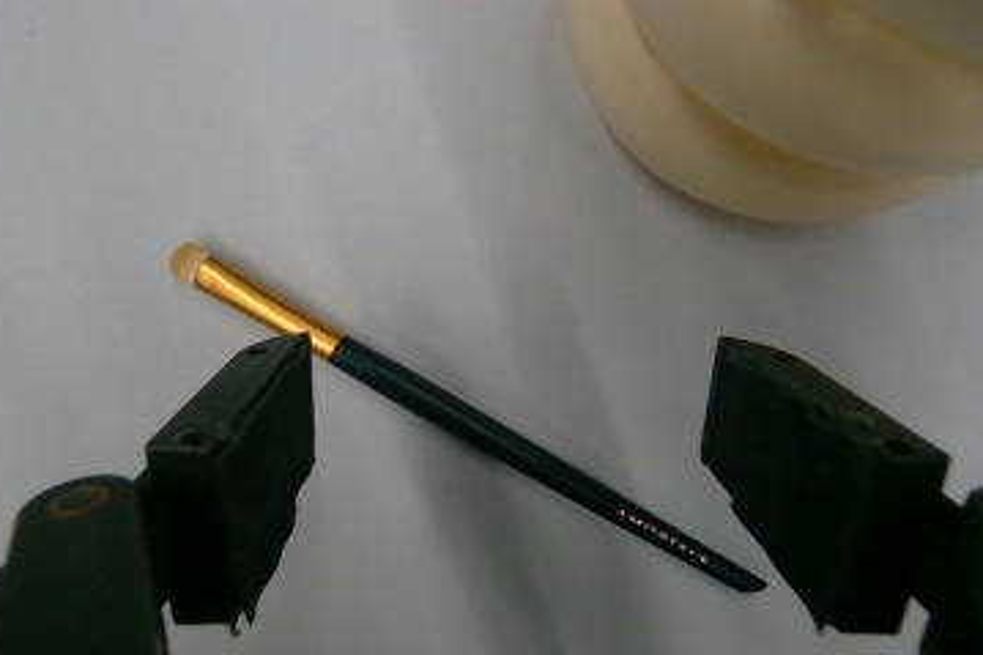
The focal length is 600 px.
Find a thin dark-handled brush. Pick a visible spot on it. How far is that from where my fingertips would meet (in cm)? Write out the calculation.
Where the fingertips would meet: pixel (498, 360), depth ≈ 11.2 cm
Thin dark-handled brush: pixel (461, 415), depth ≈ 13.5 cm
Forward = object depth - fingertip depth = 13.5 - 11.2 = 2.3 cm
Right of the fingertips ≈ -0.6 cm
Down from the fingertips ≈ 1.4 cm
Total distance = √(forward² + right² + down²) = √(2.3² + (-0.6)² + 1.4²) = 2.8 cm
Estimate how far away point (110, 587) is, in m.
0.051
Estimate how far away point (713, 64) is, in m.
0.087
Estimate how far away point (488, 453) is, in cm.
13.6
